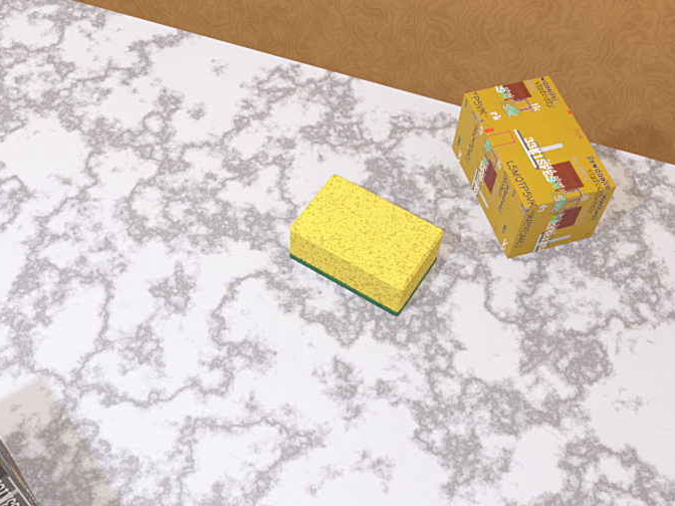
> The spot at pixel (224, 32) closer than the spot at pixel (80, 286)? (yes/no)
No
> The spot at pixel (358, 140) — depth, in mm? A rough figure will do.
~765 mm
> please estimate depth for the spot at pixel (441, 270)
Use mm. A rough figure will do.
~697 mm
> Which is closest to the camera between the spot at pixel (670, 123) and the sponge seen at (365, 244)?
The sponge seen at (365, 244)
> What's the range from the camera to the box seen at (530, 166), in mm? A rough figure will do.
~670 mm
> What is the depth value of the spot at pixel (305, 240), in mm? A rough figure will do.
~662 mm
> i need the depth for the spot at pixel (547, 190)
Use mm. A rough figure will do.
~659 mm
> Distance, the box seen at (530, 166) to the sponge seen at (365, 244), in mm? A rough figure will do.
~137 mm
